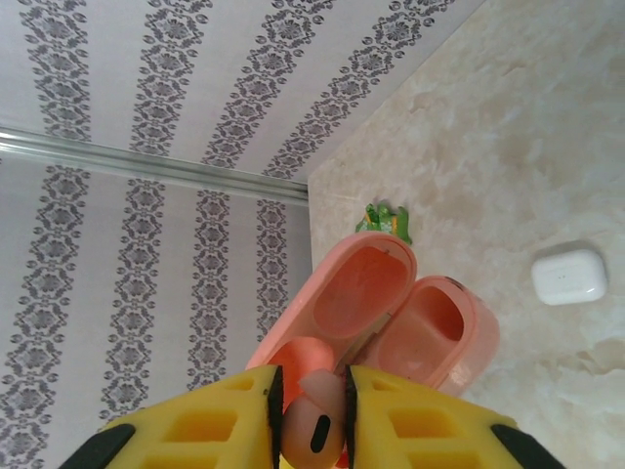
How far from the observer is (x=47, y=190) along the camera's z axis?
681 millimetres

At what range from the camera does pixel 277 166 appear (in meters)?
0.83

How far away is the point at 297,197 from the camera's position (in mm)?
910

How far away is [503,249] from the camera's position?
0.41 metres

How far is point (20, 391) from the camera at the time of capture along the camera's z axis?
57.8 centimetres

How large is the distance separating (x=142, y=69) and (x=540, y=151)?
534 mm

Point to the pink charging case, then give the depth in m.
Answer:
(435,332), 0.094 m

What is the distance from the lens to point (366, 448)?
6.6 cm

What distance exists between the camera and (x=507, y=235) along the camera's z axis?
1.352 feet

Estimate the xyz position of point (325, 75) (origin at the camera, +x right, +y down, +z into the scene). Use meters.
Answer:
(0.020, -0.249, 0.586)

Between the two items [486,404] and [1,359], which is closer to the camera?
[486,404]

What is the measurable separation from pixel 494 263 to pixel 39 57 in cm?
64.8

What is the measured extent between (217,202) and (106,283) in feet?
0.89

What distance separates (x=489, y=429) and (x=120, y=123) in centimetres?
74.3

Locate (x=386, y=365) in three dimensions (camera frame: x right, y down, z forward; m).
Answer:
(0.018, 0.032, 0.096)

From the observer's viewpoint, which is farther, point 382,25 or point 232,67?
point 232,67

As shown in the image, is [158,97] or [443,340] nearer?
[443,340]

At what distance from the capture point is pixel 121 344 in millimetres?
660
